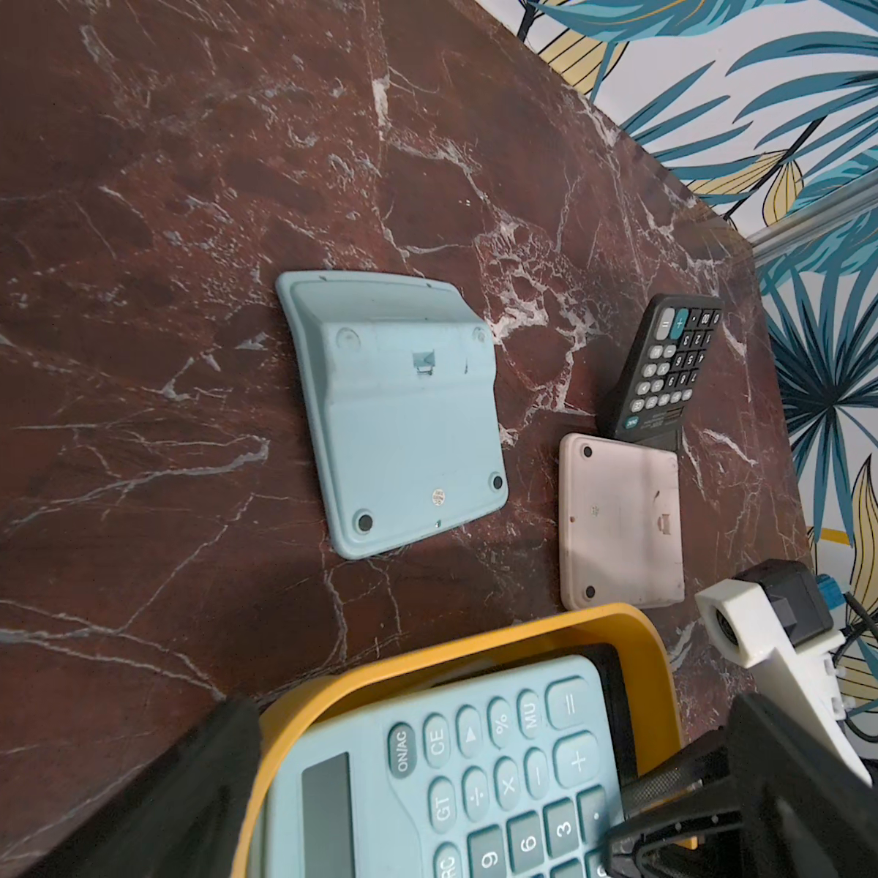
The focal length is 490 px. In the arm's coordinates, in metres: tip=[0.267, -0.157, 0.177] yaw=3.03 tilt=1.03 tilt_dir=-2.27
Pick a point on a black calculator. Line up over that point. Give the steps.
Black calculator: pixel (642, 410)
Going straight down, the gripper lands at: (235, 662)
Offset right in the image: about 0.275 m
Offset up in the image: about 0.167 m
Image right, in the arm's axes = (cos(yaw), sin(yaw)) = (cos(3.03), sin(3.03)) = (-0.994, 0.111)
Image up, in the arm's axes = (-sin(yaw), cos(yaw)) = (-0.111, -0.994)
Move = offset right * image right + offset up * image up = 0.275 * (-0.994, 0.111) + 0.167 * (-0.111, -0.994) = (-0.292, -0.135) m
Goal = tip + move = (0.267, -0.157) + (-0.292, -0.135) = (-0.025, -0.292) m
Distance to move = sqrt((-0.292)^2 + (-0.135)^2) = 0.322 m
Lined up before the move (within 0.02 m)? 0.322 >= 0.02, so no
